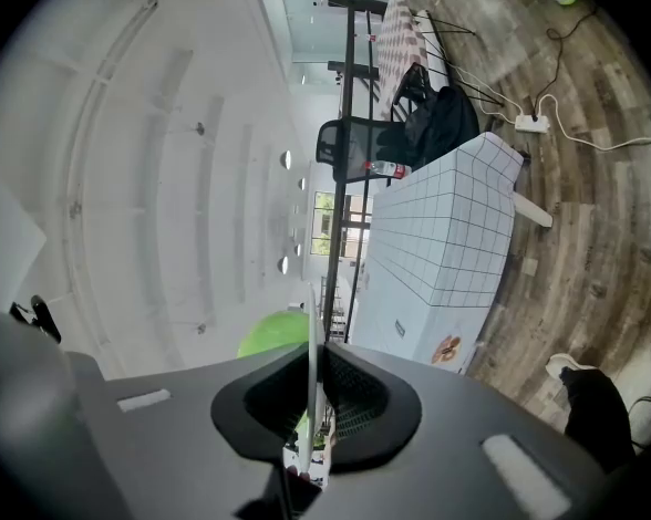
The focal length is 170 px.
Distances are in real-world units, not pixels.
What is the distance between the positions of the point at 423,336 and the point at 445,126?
0.946 m

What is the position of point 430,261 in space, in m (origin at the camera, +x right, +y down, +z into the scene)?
(0.316, 0.006, 0.460)

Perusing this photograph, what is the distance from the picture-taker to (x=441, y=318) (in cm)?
44.5

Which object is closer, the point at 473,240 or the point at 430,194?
the point at 473,240

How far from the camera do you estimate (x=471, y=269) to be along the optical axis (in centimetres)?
41.4

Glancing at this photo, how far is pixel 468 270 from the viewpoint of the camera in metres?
0.415

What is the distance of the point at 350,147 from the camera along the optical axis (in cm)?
98.5

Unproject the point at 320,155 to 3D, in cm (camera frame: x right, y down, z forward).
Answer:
(-3.2, -70.4, 101.3)

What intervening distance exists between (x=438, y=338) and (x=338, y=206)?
3.429ft

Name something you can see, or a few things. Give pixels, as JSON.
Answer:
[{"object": "vegetable", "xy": [275, 333]}]

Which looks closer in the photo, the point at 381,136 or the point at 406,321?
the point at 406,321

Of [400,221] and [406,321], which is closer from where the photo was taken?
[406,321]

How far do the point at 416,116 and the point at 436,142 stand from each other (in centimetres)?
17.1

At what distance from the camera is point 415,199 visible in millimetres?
558

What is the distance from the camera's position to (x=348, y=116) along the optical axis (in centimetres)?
94.6

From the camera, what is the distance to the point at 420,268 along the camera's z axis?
51.3 centimetres

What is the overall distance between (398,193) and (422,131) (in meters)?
0.370

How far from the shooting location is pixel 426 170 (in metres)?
0.481
